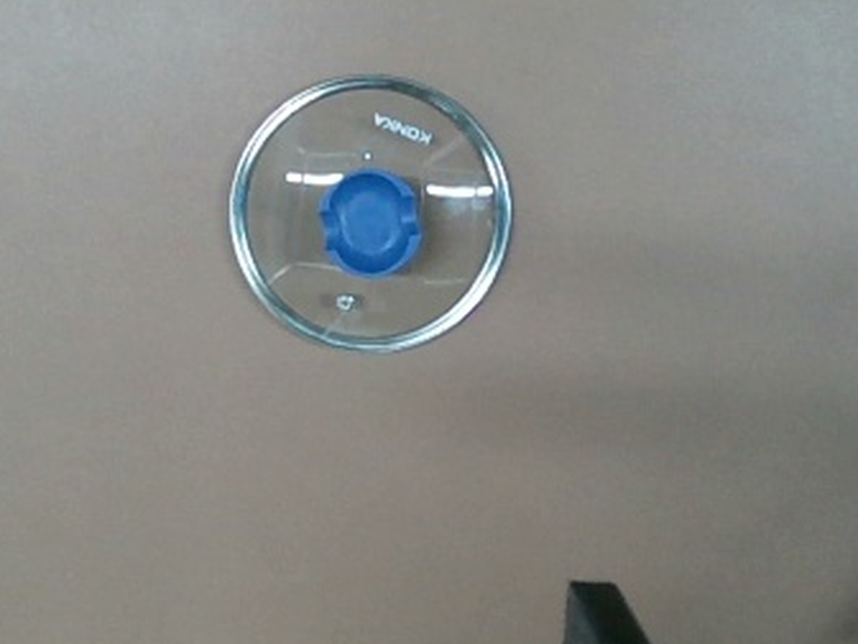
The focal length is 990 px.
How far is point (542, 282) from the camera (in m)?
0.622
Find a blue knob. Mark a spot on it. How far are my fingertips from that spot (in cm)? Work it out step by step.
Where the fingertips would meet: at (275, 638), depth ≈ 16.4 cm
Blue knob: at (371, 213), depth ≈ 56.3 cm
Forward = object depth - fingertip depth = 56.3 - 16.4 = 39.9 cm
Right of the fingertips ≈ 3.0 cm
Down from the fingertips ≈ -9.1 cm
Total distance = √(forward² + right² + down²) = √(39.9² + 3.0² + (-9.1)²) = 41.0 cm
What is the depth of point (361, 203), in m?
0.564
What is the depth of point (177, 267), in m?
0.627
